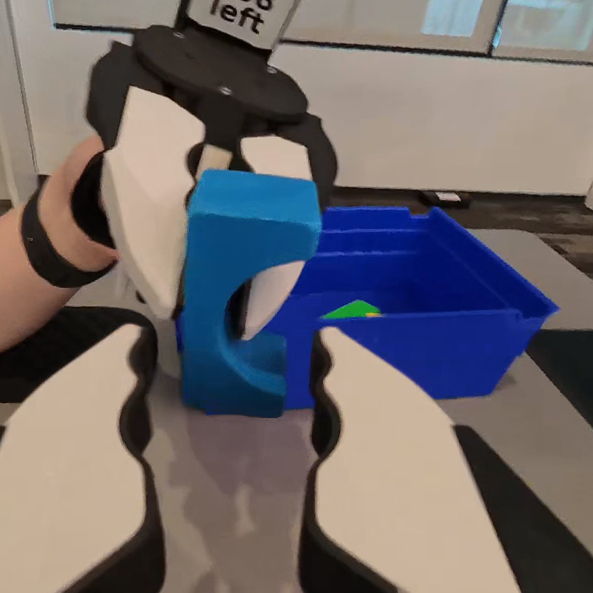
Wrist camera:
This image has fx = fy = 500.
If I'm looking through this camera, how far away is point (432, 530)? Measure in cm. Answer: 7 centimeters.
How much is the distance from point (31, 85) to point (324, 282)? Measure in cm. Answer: 261 centimeters.
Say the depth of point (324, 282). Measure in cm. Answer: 59 centimeters.
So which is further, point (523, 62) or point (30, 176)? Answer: Point (523, 62).
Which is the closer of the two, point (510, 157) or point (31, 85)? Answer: Point (31, 85).
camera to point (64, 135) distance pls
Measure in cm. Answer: 266 centimeters.
